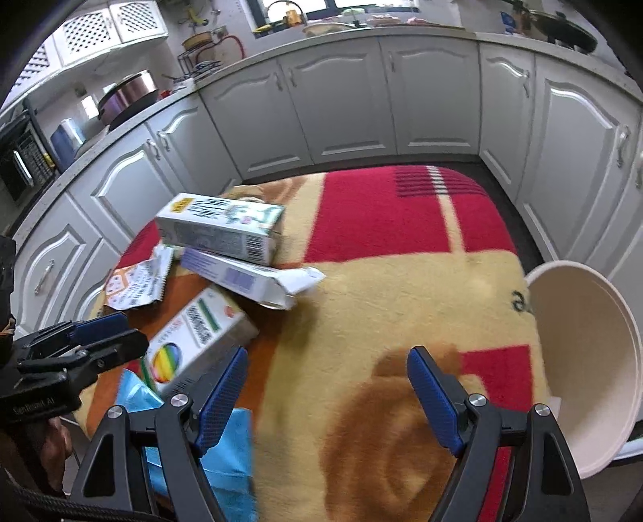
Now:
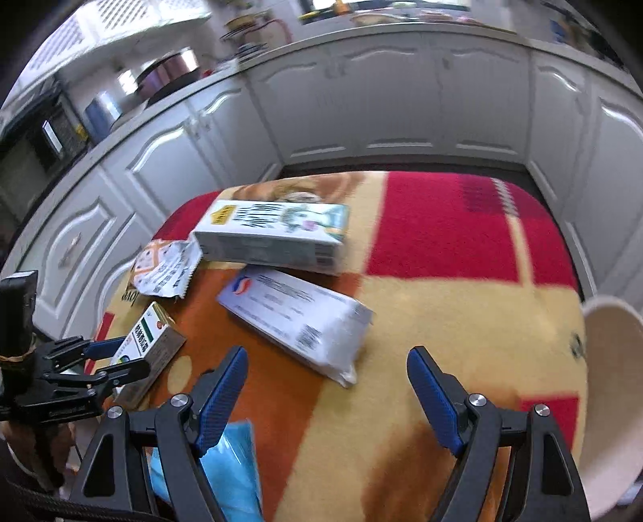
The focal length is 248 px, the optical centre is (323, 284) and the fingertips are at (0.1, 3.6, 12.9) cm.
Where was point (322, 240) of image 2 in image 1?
[252, 232]
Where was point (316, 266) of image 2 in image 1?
[247, 255]
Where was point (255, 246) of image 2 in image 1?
[201, 234]
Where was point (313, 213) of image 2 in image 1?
[252, 210]
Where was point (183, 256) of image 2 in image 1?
[151, 271]
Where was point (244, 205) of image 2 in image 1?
[200, 198]
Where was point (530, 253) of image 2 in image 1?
[461, 226]
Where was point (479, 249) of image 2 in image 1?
[411, 228]
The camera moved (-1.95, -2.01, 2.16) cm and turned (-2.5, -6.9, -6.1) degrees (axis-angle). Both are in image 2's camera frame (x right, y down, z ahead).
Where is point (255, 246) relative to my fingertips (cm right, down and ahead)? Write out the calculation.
In image 1: (201, 234)
Lens distortion: too large to triangulate
Depth by eye ≈ 17.7 cm
Right of the camera ≈ -5.1 cm
Down from the camera ≈ -2.8 cm
Offset = (right, down, depth) − fingertips = (-5.1, -2.8, 17.7) − (0.1, 3.6, 12.9) = (-5.2, -6.4, 4.8) cm
Would the fingertips close on that exact spot? no
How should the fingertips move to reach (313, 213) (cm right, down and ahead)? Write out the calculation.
In image 1: (252, 210)
Lens distortion: too large to triangulate
Depth by eye ≈ 17.7 cm
Right of the camera ≈ -0.8 cm
Down from the camera ≈ -5.2 cm
Offset = (right, down, depth) − fingertips = (-0.8, -5.2, 17.7) − (0.1, 3.6, 12.9) = (-0.9, -8.8, 4.8) cm
Would the fingertips close on that exact spot? no
